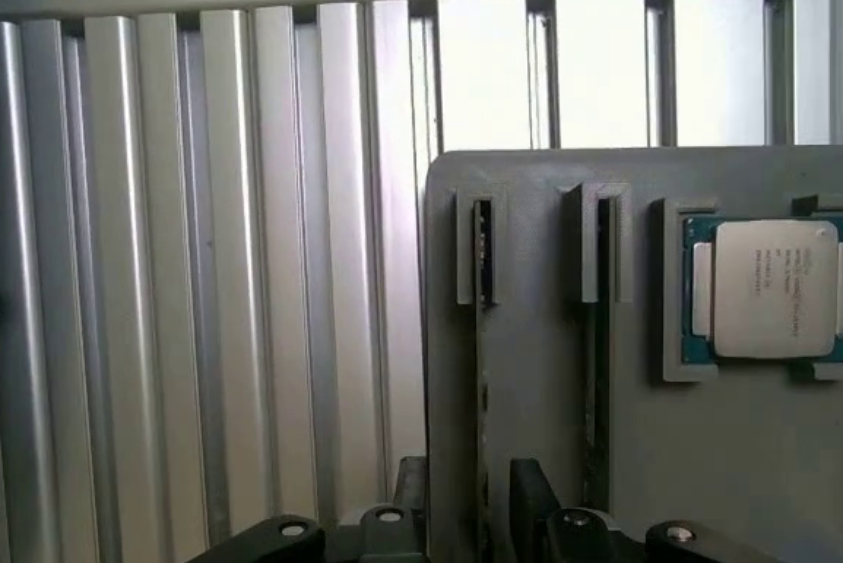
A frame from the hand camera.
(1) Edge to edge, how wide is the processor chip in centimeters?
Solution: 3.8
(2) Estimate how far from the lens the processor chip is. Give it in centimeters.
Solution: 17.4
